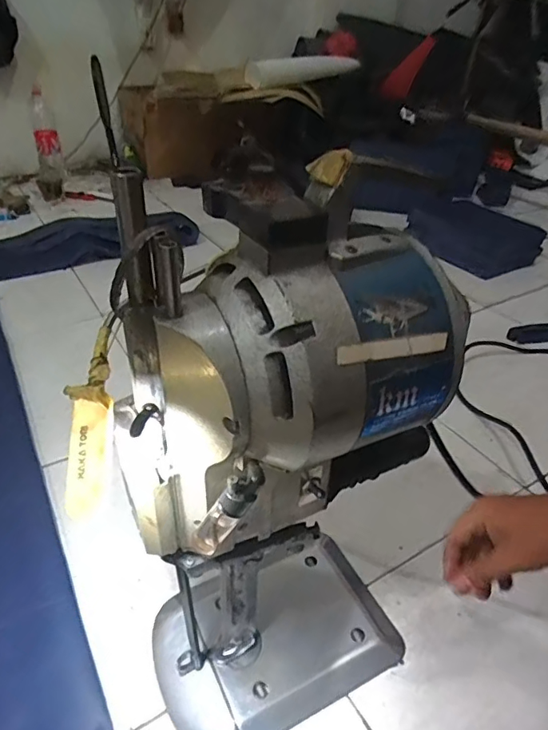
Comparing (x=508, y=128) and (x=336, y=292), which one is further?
(x=508, y=128)

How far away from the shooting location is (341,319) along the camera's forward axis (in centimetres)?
28.6

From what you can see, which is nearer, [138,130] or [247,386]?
[247,386]

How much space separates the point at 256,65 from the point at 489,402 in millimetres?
1328

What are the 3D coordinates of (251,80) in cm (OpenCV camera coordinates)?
(-7.5, -93.5, 165.1)

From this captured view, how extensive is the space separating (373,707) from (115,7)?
2000 mm

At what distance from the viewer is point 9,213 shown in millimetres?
1504

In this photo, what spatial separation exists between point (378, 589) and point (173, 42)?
1.861 m

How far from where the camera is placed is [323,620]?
0.575 m

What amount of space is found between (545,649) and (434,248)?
106.9cm

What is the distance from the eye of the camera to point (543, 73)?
6.882ft

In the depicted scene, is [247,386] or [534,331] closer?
[247,386]

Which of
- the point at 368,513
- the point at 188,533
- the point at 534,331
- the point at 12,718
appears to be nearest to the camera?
the point at 188,533

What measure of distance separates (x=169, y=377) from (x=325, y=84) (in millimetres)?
1896

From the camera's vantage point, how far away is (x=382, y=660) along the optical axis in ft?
1.784

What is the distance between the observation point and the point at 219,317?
290 mm

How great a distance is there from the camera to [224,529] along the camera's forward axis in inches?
12.94

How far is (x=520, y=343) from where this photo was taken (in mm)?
1063

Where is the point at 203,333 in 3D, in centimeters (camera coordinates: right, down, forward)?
(-4.0, -1.8, 28.2)

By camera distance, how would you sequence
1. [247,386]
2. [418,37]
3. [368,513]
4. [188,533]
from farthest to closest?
[418,37]
[368,513]
[188,533]
[247,386]

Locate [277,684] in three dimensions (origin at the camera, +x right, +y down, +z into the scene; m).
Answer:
(0.004, 0.330, 0.518)

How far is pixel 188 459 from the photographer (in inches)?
13.18

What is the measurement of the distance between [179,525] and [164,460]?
0.061 metres
